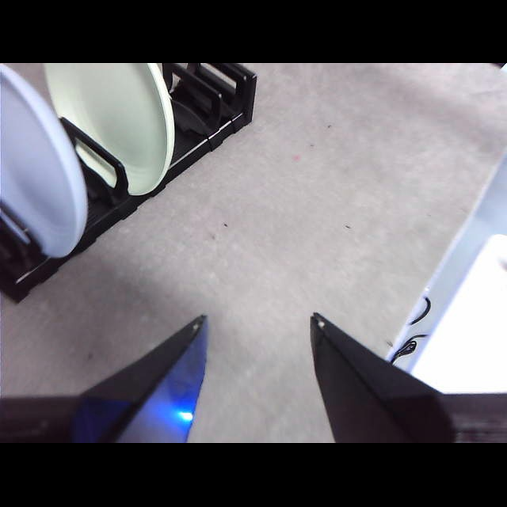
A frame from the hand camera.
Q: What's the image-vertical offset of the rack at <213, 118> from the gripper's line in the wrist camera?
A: up: 7.2 centimeters
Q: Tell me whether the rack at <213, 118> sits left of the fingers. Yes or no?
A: yes
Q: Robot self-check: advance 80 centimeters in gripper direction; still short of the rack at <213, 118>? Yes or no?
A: no
